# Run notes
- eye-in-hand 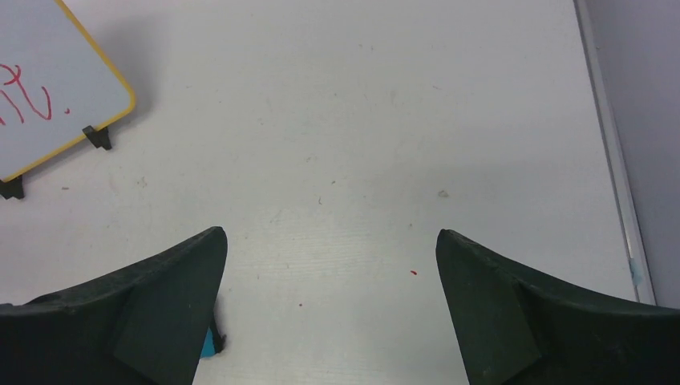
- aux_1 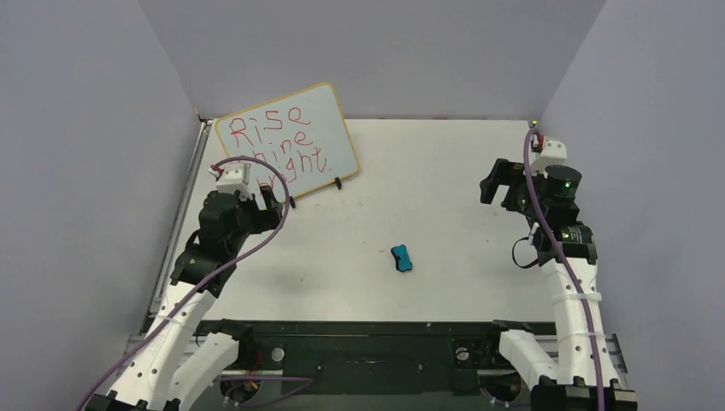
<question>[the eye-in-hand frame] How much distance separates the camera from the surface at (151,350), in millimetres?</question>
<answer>The camera is 88 mm from the surface at (151,350).</answer>
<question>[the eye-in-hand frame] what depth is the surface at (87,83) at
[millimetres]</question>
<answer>It's roughly 456 mm from the lens.</answer>
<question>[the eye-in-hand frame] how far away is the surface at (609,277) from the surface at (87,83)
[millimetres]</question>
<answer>Close to 663 mm.</answer>
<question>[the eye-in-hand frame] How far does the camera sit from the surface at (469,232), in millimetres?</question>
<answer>Around 390 mm.</answer>
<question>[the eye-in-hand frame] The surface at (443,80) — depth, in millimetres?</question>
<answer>I'd estimate 444 mm.</answer>
